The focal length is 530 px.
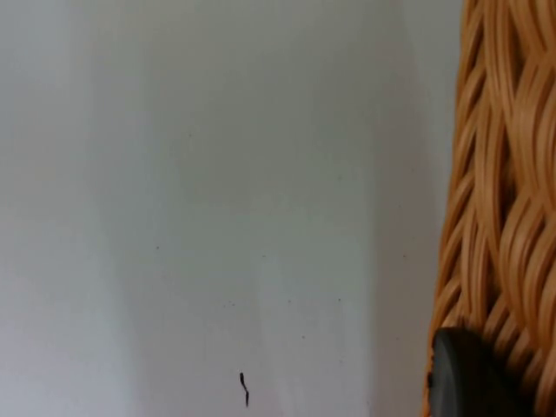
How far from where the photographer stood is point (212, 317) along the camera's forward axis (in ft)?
0.625

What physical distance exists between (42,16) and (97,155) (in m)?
0.045

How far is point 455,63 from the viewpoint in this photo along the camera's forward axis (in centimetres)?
20.9

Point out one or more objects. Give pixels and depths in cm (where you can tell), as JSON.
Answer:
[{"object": "woven wicker basket", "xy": [508, 174]}, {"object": "white table", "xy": [217, 174], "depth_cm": 18.5}]

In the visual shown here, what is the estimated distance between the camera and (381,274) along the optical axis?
211mm

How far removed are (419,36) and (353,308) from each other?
107mm

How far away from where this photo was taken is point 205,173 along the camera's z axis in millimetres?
183

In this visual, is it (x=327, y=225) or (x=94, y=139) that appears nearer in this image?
(x=94, y=139)

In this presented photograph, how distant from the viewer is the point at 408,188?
20.9 cm

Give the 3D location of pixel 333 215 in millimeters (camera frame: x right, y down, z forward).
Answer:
(19, -1, 201)

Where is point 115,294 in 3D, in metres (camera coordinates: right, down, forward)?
(-0.055, 0.025, 0.179)

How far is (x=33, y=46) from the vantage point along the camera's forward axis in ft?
0.541

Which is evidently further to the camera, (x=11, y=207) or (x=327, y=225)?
(x=327, y=225)

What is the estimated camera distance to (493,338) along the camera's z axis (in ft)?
0.511

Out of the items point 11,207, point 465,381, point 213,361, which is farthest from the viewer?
point 213,361

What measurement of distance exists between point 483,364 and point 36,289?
0.135 m

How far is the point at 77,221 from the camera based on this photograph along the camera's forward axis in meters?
0.175

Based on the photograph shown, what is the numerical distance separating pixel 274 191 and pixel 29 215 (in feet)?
0.266
